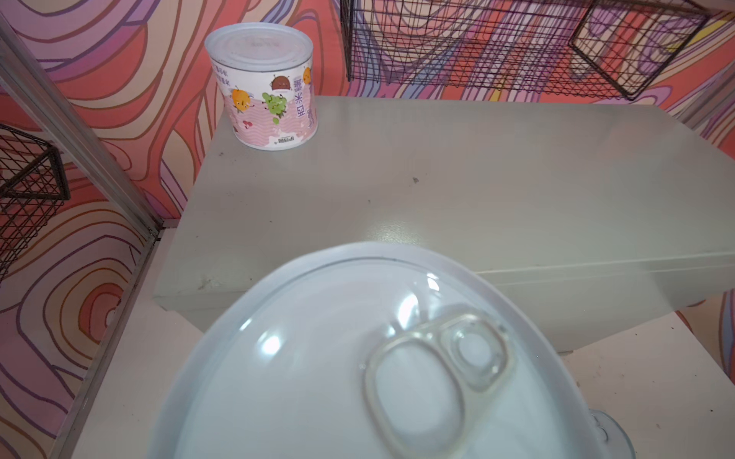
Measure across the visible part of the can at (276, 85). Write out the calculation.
True size ~ 6.7 cm
Opposite edges: (219, 88), (312, 84)
Apparent size = sqrt((312 - 219)**2 + (88 - 84)**2) = 93 px
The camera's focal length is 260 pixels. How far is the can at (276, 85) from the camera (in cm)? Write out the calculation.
Depth = focal length * true size / apparent size = 260 * 6.7 / 93 = 18.7 cm
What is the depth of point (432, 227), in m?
0.18
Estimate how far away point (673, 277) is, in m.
0.22
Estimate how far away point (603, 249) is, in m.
0.19
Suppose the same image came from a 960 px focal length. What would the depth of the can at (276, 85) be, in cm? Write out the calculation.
Depth = focal length * true size / apparent size = 960 * 6.7 / 93 = 69.2 cm
